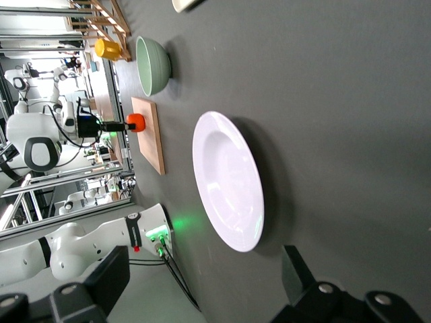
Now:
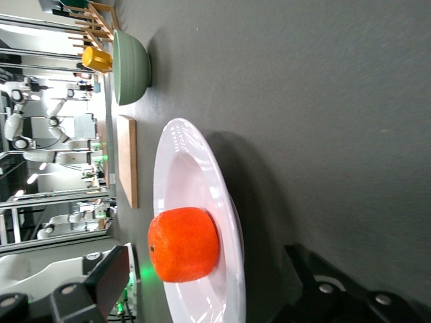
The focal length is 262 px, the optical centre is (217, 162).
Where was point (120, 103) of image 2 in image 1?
[151, 93]
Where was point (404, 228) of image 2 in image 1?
[320, 157]
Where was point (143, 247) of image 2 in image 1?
[173, 205]
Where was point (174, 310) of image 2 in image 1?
[216, 228]
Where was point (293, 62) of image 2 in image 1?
[275, 84]
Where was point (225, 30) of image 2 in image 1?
[235, 56]
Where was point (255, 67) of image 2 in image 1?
[256, 83]
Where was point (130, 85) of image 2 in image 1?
[158, 80]
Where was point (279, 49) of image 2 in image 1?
[268, 76]
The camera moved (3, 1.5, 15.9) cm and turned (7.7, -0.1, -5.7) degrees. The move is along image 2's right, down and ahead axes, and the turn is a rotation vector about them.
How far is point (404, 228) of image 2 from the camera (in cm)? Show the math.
Same point in image 1: (320, 157)
Lens distortion: small
Without the rotation = (320, 157) rotated by (-7.7, 0.1, 5.7) degrees = (320, 203)
Disparity in x = 320 − 404 = -84 px
Pixels from centre = 320 − 217 = 103 px
Depth = (focal length × move right − pixels from centre × move ahead) ÷ disparity = (262 × 3 − 103 × 15.9) ÷ (-84) = (786 − 1637.7) ÷ (-84) = -851.7 ÷ (-84) = 10.1 cm
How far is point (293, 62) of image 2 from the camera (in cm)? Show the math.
Same point in image 1: (275, 84)
Lens distortion: small
Without the rotation = (275, 84) rotated by (-7.7, 0.1, 5.7) degrees = (279, 127)
Disparity in y = 127 − 62 = 65 px
Pixels from centre = 127 − 162 = -35 px
Depth = (focal length × move down − pixels from centre × move ahead) ÷ disparity = (262 × 1.5 − (-35) × 15.9) ÷ 65 = (393 − (-556.5)) ÷ 65 = 949.5 ÷ 65 = 14.6 cm
